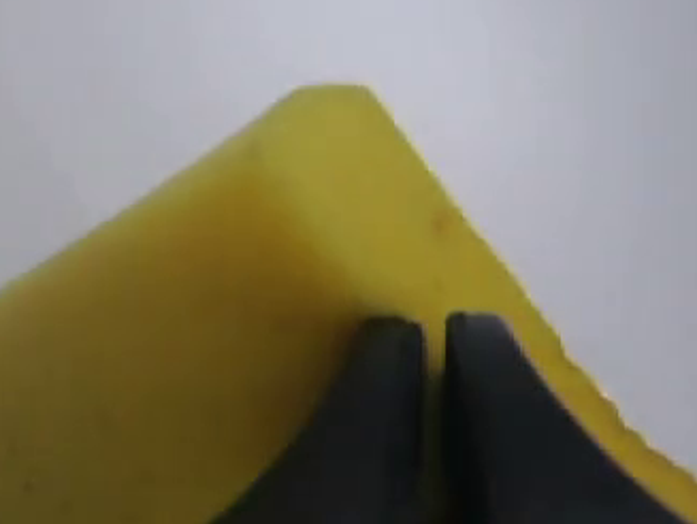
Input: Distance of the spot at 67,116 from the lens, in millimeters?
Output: ~263 millimeters
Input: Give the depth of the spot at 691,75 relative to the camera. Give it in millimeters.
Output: ~284 millimeters
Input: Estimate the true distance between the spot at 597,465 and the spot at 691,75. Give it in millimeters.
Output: ~225 millimeters
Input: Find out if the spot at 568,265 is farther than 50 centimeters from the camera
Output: nope
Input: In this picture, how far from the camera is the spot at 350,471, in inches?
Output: ~3.3 inches
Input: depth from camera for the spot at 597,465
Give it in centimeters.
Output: ~8.3 centimeters
